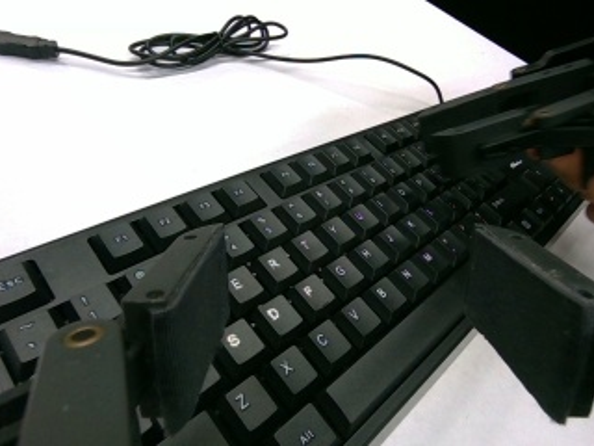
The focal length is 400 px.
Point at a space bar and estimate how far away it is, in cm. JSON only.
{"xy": [349, 400], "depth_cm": 14.3}
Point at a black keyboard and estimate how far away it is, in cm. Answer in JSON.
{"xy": [349, 218], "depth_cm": 20.3}
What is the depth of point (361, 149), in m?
0.243
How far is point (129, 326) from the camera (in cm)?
6.6
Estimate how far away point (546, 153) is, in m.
0.184
